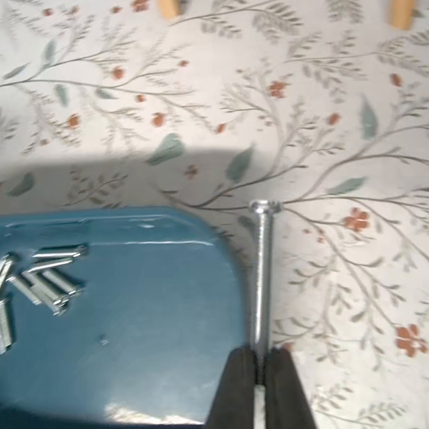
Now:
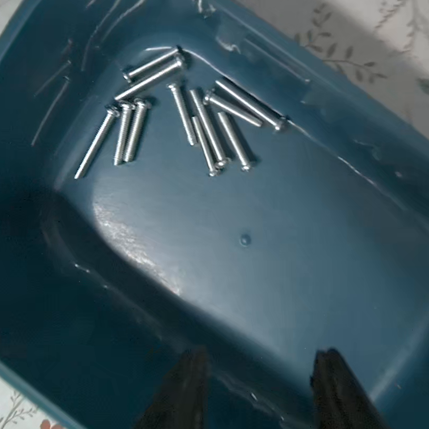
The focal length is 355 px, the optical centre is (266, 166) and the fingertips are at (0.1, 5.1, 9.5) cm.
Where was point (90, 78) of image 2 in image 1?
out of view
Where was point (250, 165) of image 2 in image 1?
[79, 289]
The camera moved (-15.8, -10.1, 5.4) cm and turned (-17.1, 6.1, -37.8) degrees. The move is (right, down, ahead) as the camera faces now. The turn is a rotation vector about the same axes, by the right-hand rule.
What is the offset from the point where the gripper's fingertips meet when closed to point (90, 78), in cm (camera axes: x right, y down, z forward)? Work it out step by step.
Match in image 1: out of view, so can't triangulate
Depth ~ 18.8 cm
Right of the camera ~ -9.3 cm
Down from the camera ~ -4.4 cm
From the fingertips = (right, down, depth) - fingertips = (-9.3, -4.4, 18.8) - (0.1, 5.1, 9.5) = (-9.4, -9.5, 9.3) cm
Between the fingers? no
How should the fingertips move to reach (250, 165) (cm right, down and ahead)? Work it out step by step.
Match in image 1: (79, 289)
Lens distortion: small
With the camera's turn undone = (79, 289) rotated by (17.1, -6.1, 37.8) degrees = (26, 31)
Parallax in x = 26 - 250 = -224 px
Pixels from centre = 26 - 266 = -240 px
Depth = (focal length * move right - pixels from centre * move ahead) / parallax = (355 * (-15.8) - (-240) * 5.4) / (-224) = (-5609 - (-1296)) / (-224) = -4313 / (-224) = 19.3 cm
Right of the camera = (x - centre x) * depth / focal length = (250 - 266) * 19.3 / 355 = -0.9 cm
Down from the camera = (y - centre y) * depth / focal length = (165 - 166) * 19.3 / 355 = -0.1 cm
From the fingertips = (right, down, depth) - fingertips = (-0.9, -0.1, 19.3) - (0.1, 5.1, 9.5) = (-1.0, -5.2, 9.8) cm
Between the fingers? no
